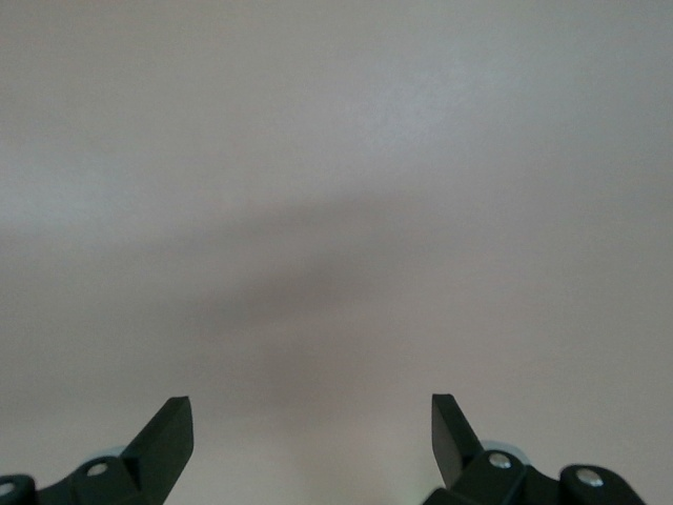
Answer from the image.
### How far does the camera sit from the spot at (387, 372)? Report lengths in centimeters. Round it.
59

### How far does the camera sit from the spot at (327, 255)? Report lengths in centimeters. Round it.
55

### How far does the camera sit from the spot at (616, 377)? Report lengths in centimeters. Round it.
57

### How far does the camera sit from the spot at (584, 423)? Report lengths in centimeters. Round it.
59

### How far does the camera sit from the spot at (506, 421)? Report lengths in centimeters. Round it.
59

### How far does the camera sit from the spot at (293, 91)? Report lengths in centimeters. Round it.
51

